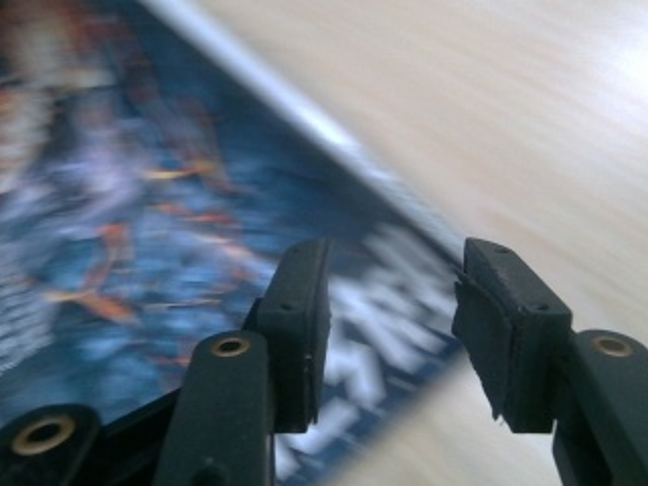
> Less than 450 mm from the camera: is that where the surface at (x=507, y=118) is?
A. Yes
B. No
A. Yes
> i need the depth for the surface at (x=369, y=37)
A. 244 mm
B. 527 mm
A. 244 mm
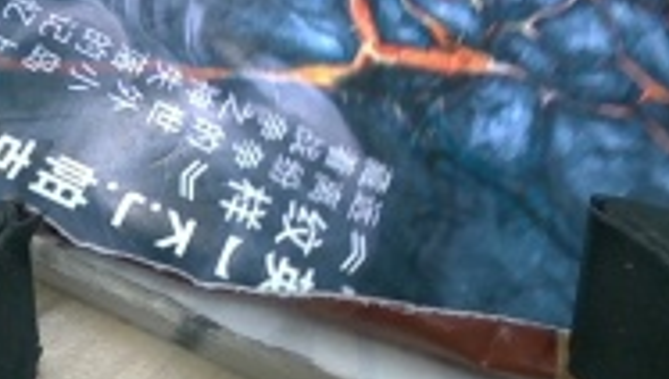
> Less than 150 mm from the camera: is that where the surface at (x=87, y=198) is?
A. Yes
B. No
A. Yes
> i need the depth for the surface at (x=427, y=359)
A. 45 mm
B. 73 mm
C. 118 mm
C. 118 mm
